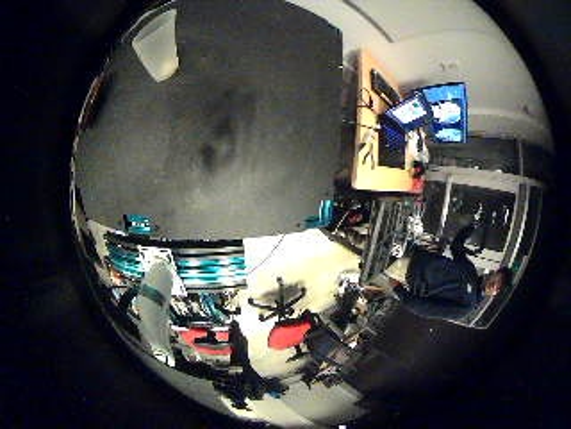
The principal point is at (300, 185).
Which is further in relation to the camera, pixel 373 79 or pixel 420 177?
pixel 420 177

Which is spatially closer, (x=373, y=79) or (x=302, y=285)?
(x=373, y=79)

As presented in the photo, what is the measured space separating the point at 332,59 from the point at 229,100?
42.5 cm

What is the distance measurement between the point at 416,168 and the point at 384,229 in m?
0.802

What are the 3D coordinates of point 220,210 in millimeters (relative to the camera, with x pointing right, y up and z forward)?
(-205, -59, 254)

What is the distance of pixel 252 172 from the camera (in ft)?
0.959

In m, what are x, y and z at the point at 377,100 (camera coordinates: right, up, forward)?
(0.322, 0.417, 0.581)

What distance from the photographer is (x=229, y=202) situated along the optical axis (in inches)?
10.44

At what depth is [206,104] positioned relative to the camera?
0.700 ft

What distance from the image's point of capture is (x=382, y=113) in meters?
0.573

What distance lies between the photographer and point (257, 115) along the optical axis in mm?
285

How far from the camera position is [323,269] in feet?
5.205

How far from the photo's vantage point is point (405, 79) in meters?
0.729

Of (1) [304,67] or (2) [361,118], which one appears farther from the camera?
(2) [361,118]

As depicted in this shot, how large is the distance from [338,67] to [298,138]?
366 millimetres

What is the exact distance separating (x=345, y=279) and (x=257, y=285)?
1.420 meters

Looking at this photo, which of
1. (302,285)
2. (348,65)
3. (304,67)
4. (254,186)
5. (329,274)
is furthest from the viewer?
(329,274)

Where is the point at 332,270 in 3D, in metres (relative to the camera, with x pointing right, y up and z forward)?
(0.265, -1.243, 1.688)

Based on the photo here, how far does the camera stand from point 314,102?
1.226ft

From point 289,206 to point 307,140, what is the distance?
0.190 meters

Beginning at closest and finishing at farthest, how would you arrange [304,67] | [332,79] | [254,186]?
[254,186] < [304,67] < [332,79]

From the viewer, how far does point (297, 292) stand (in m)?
1.353

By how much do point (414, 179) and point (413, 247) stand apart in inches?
23.35
